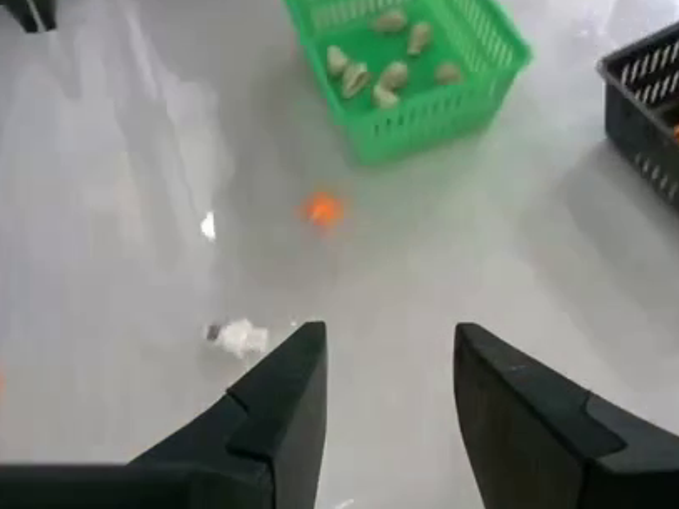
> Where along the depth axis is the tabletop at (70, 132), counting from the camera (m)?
About 0.395 metres
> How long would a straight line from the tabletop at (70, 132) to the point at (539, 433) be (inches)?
About 16.1 inches
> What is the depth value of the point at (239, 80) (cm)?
About 39.6 centimetres
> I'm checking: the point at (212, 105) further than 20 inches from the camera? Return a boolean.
False
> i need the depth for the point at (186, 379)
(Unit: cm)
About 29.3 centimetres
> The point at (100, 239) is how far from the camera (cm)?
About 34.5 centimetres
